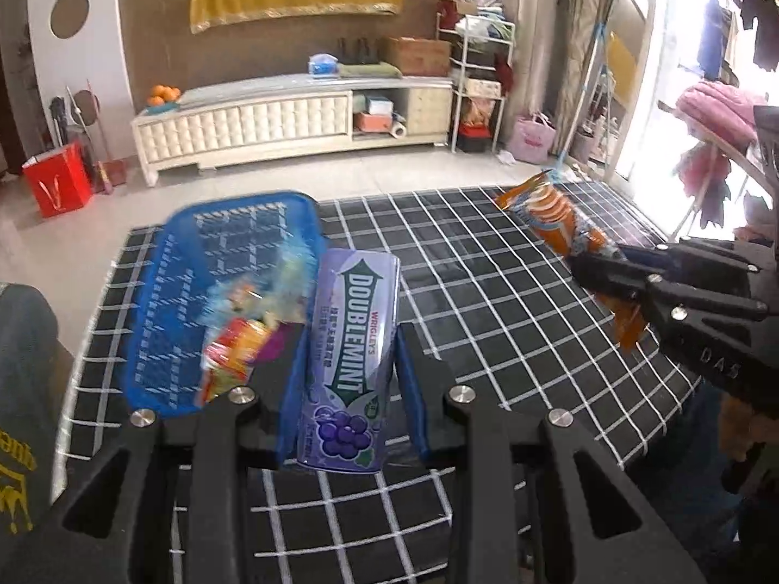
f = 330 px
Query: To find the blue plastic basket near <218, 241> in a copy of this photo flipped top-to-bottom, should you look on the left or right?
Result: left
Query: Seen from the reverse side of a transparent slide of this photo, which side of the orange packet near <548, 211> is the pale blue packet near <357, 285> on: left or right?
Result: right
